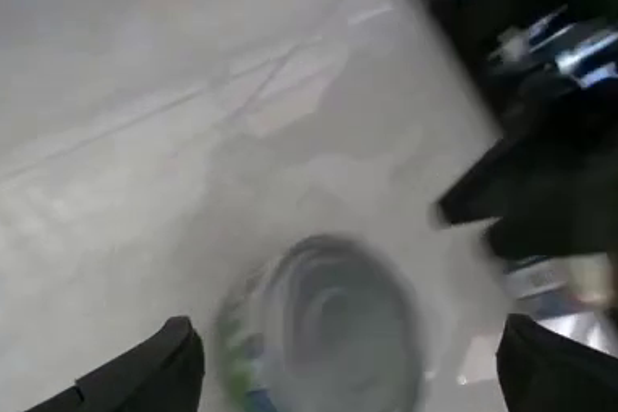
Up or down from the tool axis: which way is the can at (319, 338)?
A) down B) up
A
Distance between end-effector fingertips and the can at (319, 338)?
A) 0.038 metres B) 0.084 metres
B
